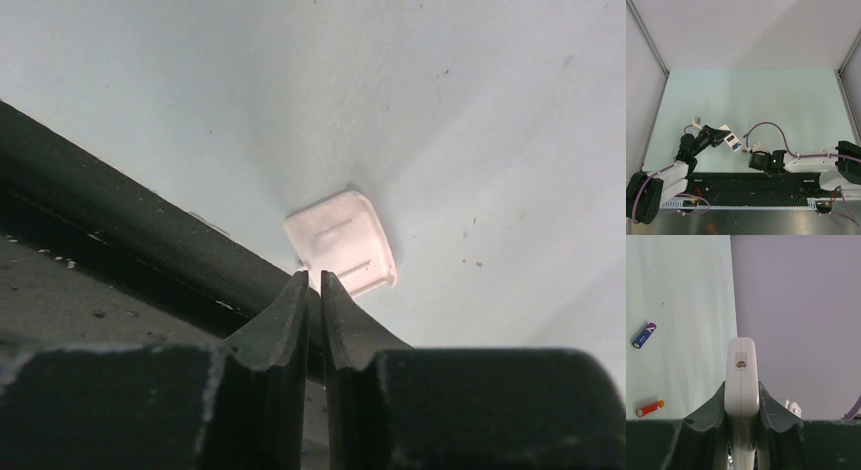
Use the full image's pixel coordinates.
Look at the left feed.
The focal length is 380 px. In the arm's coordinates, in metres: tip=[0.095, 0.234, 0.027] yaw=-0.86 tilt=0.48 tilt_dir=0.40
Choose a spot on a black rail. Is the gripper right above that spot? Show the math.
Black rail: at (129, 205)
Spot straight below the gripper: (308, 262)
Offset right in the image ≈ -0.073 m
Offset up in the image ≈ 0.024 m
Image right, in the arm's axes = (cos(yaw), sin(yaw)) = (cos(-0.86), sin(-0.86)) = (0.652, -0.758)
Image up, in the arm's axes = (-sin(yaw), cos(yaw)) = (0.758, 0.652)
Move = offset right × image right + offset up × image up = -0.073 × (0.652, -0.758) + 0.024 × (0.758, 0.652) = (-0.029, 0.071) m
New position = tip + move = (0.095, 0.234) + (-0.029, 0.071) = (0.066, 0.305) m
Length of the move = √((-0.029)² + 0.071²) = 0.077 m
Lined up (within 0.02 m)? 0.077 ≥ 0.02, so no
